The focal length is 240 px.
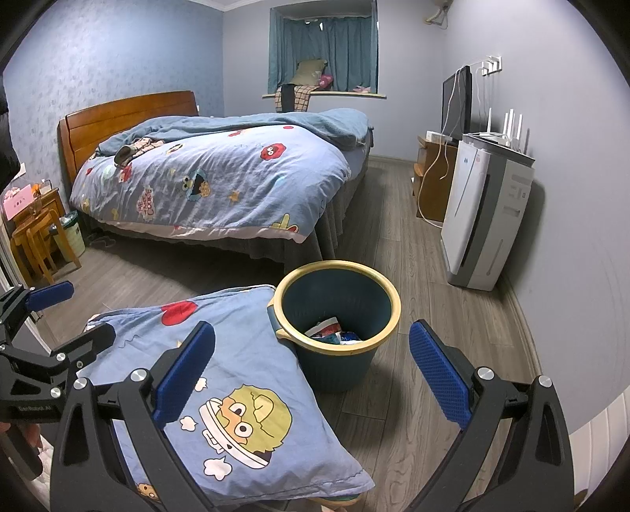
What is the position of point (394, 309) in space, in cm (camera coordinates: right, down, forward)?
(16.5, 10.2, 45.5)

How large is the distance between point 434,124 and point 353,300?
9.342 feet

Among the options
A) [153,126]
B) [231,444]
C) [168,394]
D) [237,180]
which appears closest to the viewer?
[168,394]

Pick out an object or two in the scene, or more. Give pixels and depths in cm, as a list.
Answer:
- bed [221, 184]: 71.4 cm
- dark teal trash bin [335, 366]: 44.3 cm
- bare wood floor [393, 425]: 47.1 cm

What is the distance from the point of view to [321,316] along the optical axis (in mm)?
656

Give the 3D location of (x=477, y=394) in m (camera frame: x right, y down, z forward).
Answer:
(0.060, 0.049, 0.062)

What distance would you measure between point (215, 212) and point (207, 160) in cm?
19.0

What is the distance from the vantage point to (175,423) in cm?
27.4

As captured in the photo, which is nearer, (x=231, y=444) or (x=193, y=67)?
(x=231, y=444)

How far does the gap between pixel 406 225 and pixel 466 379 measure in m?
1.397

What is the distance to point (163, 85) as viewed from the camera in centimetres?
180.7

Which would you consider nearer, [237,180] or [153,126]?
[237,180]

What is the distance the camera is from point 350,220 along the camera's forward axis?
138.5cm

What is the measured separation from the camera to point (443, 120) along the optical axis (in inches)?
57.31

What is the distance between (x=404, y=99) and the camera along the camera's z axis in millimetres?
2330

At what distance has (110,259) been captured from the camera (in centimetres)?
105.6

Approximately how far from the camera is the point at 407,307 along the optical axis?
818 millimetres

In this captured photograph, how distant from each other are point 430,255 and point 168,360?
119.6 cm
